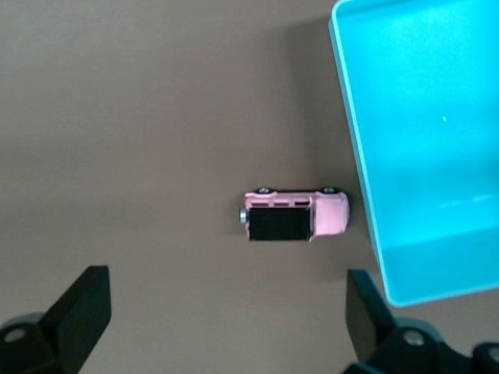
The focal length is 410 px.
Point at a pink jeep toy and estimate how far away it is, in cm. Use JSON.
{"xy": [272, 214], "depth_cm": 47.0}
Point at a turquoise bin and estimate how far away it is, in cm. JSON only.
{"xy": [462, 65], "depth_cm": 46.8}
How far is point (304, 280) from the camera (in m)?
0.534
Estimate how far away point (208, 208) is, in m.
0.516
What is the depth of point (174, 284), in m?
0.539
